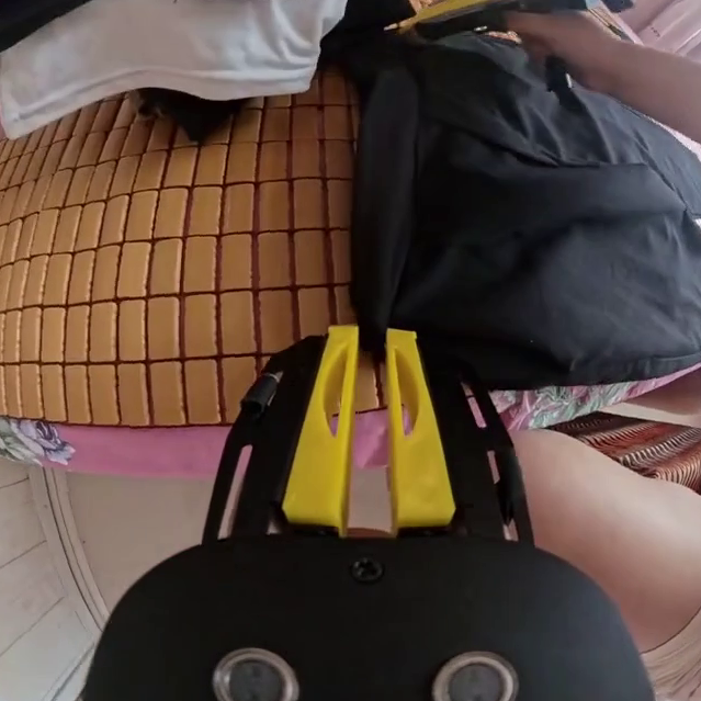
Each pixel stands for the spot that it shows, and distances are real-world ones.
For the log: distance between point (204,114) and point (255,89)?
5.5 centimeters.
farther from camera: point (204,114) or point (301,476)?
Point (204,114).
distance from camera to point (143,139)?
18.3 centimeters.
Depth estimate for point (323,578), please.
4.8 centimeters.
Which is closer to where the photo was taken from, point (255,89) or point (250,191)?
Point (255,89).
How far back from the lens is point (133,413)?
16.9 centimeters.
